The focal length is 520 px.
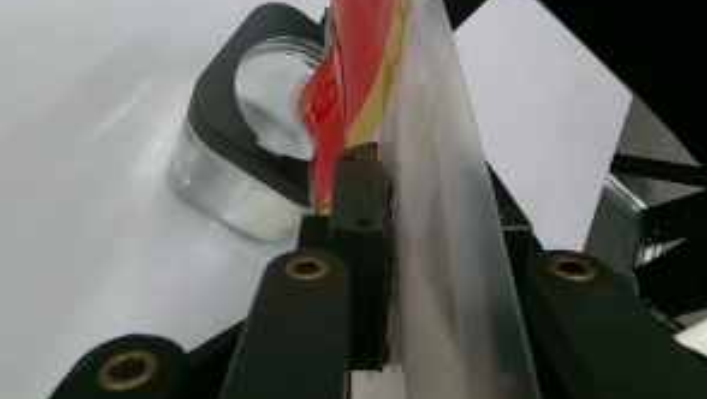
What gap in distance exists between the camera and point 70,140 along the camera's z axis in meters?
0.25

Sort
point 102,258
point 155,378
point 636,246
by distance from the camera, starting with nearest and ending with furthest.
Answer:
point 155,378, point 102,258, point 636,246

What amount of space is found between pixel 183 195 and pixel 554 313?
0.720ft

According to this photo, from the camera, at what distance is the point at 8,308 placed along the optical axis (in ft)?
0.71

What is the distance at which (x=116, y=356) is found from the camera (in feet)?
0.20

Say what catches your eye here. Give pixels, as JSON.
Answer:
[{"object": "packet", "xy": [410, 73]}]

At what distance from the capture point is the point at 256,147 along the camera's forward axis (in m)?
0.20

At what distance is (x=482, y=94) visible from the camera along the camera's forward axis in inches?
14.95

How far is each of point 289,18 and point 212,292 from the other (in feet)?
0.44

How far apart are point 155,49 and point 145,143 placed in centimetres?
5.6

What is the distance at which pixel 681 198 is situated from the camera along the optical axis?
56.31 inches

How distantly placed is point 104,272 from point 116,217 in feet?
0.09

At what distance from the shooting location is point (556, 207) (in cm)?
38.1

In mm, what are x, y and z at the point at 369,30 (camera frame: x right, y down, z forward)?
(4, -44, 133)

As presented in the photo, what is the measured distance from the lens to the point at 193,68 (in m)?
0.29

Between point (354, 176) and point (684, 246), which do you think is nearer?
point (354, 176)

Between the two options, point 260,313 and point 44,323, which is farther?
point 44,323

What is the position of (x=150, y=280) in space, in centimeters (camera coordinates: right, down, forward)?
(-9.5, 3.7, 24.5)
